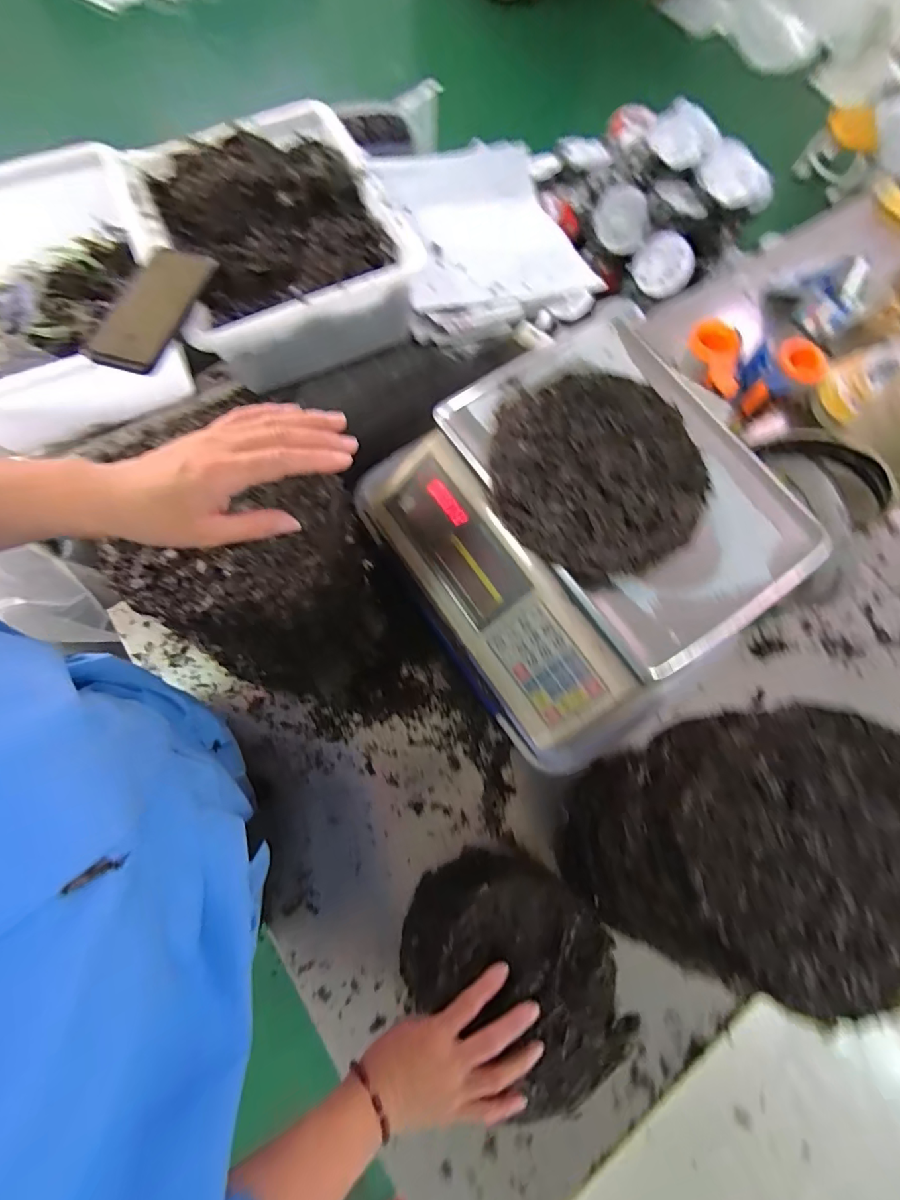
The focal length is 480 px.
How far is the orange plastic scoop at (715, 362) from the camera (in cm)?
78.9
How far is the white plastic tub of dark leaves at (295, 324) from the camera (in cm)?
62.5
